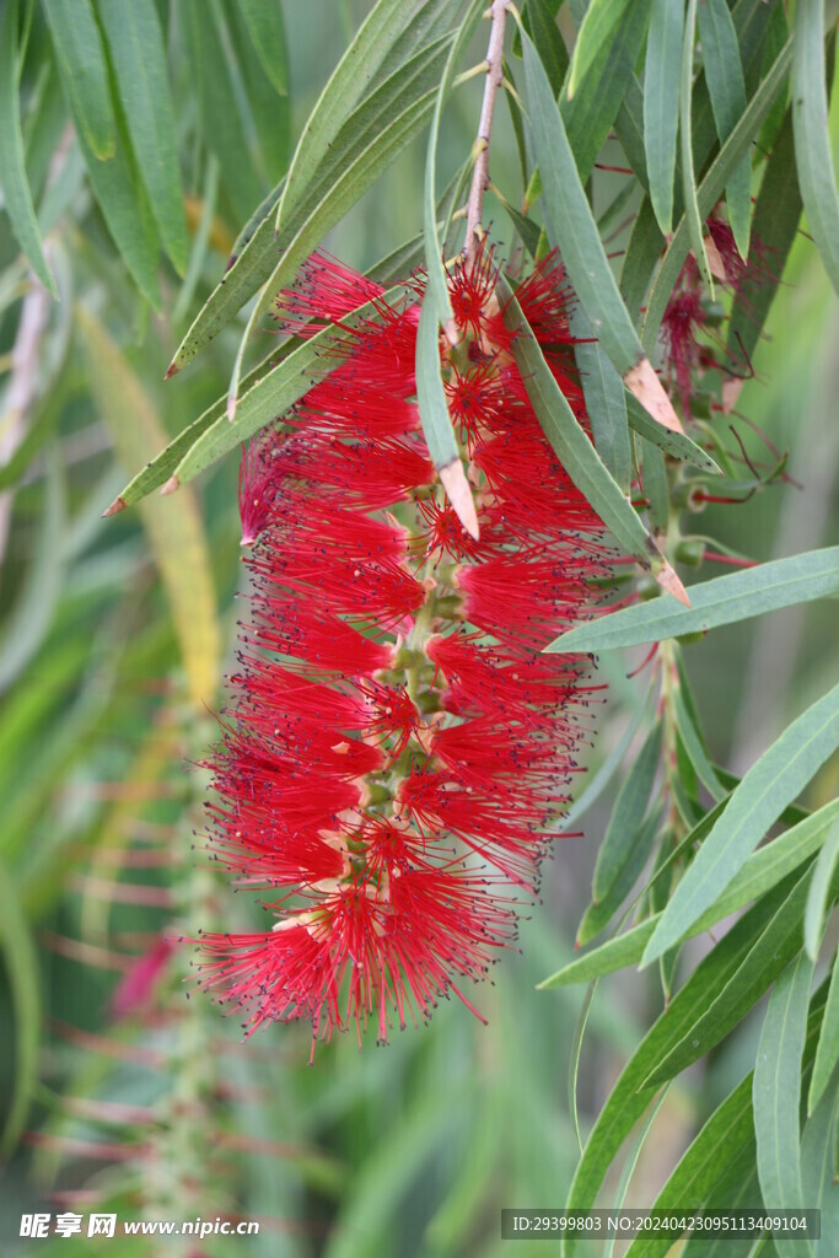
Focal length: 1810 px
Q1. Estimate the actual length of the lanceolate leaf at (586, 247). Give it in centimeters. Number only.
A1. 6.2

